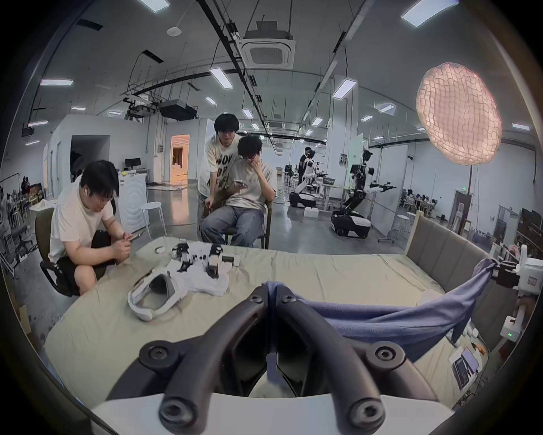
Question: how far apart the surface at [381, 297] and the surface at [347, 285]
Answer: 20 centimetres.

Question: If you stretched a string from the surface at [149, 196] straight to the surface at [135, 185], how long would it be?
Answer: 318 centimetres.

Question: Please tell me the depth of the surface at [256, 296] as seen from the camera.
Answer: 9 centimetres.

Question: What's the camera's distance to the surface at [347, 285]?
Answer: 73 centimetres.

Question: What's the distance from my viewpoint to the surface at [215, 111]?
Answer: 616 centimetres.

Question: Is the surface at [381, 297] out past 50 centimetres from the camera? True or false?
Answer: True.

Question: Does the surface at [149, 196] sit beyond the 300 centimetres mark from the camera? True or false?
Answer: True.

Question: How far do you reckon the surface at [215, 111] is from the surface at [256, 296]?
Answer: 831 centimetres.

